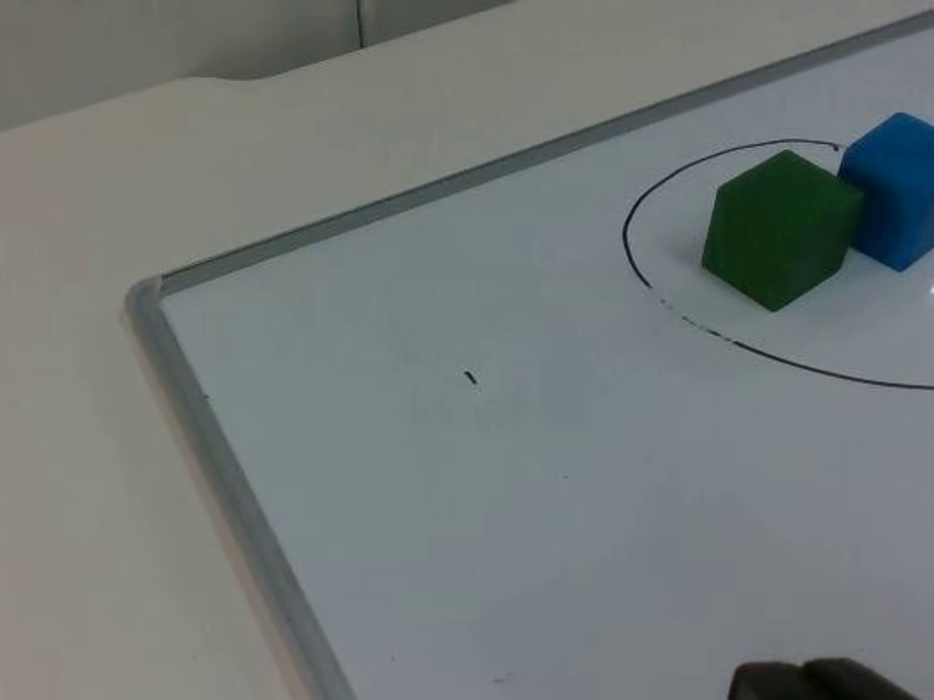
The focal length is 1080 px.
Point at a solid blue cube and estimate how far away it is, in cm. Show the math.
Location: (889, 162)
Endpoints: (886, 122), (886, 262)
Span in the image = 262 − 122 = 140 px
Actual span ≈ 7.0 cm
Depth = focal length × actual span ÷ span in the image = 1080 × 7.0 ÷ 140 = 54.0 cm
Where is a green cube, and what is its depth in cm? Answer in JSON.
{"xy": [783, 218], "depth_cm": 51.4}
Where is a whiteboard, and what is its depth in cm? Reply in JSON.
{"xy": [530, 505], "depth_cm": 47.5}
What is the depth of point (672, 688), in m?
0.41
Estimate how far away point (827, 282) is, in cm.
55.5
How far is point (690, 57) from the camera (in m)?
0.71
